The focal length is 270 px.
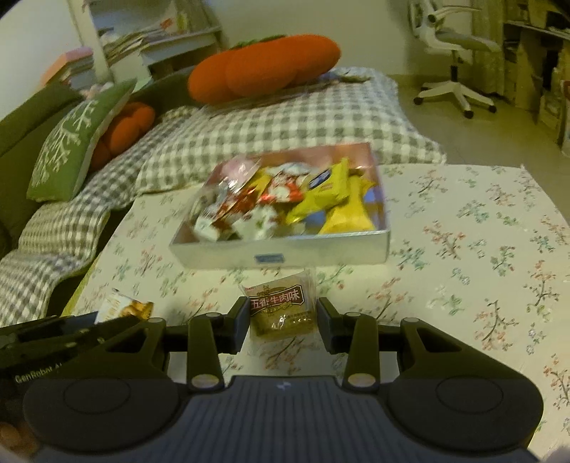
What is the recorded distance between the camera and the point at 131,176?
523mm

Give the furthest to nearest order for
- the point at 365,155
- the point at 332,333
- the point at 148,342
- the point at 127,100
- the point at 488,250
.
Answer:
the point at 127,100 > the point at 365,155 > the point at 488,250 > the point at 332,333 > the point at 148,342

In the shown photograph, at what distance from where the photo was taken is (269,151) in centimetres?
42.8

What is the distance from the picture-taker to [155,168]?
48.1 centimetres

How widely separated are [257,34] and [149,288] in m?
2.15

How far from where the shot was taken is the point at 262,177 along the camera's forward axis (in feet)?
1.16

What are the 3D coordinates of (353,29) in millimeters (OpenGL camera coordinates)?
(536, 1609, -1471)

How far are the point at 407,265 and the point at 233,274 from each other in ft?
0.65

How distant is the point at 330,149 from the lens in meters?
0.38

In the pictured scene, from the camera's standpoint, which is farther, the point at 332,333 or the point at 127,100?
the point at 127,100

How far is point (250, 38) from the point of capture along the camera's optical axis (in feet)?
5.43

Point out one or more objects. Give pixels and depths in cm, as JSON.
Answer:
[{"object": "beef snack", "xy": [281, 308], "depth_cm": 13.7}, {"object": "checked blanket", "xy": [285, 117], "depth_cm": 43.6}, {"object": "floral cloth", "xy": [481, 249], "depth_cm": 24.2}, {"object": "box", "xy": [281, 256], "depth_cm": 28.1}]

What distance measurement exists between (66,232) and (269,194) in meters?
0.44

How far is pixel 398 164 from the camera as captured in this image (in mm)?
384

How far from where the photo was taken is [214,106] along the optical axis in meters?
0.54

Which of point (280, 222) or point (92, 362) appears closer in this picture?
point (92, 362)

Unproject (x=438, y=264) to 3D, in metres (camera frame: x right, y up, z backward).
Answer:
(0.165, -0.023, -0.247)

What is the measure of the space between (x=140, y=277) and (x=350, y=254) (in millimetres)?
287
